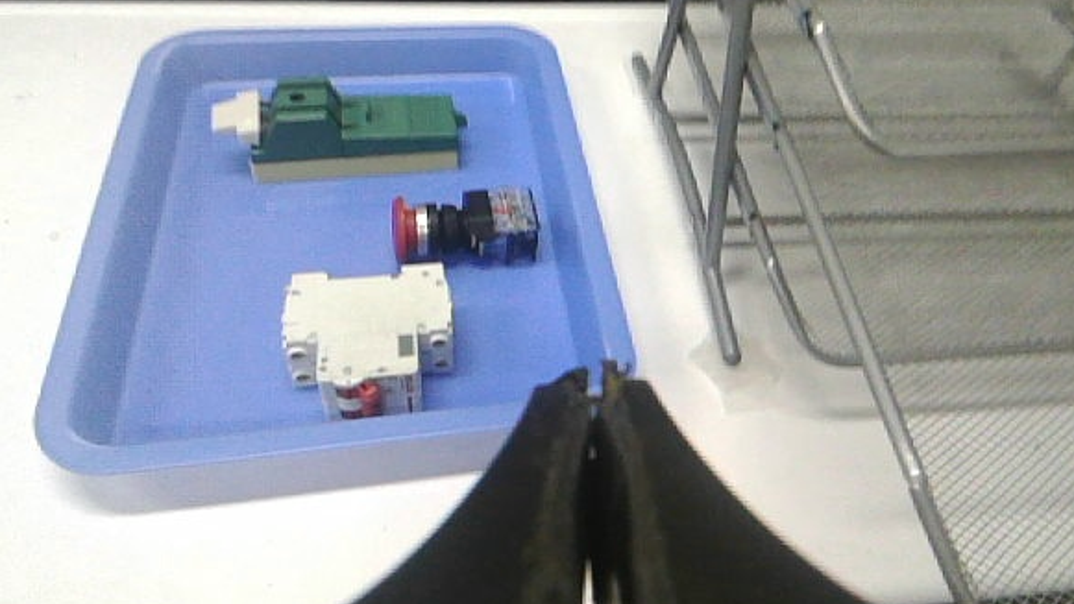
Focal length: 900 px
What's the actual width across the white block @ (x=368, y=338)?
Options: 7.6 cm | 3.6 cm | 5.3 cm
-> 7.6 cm
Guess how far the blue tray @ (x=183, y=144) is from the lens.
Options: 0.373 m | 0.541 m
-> 0.541 m
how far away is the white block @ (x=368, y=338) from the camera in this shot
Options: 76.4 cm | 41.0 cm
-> 41.0 cm
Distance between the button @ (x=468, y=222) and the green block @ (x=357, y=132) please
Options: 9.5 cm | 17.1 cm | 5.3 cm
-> 9.5 cm
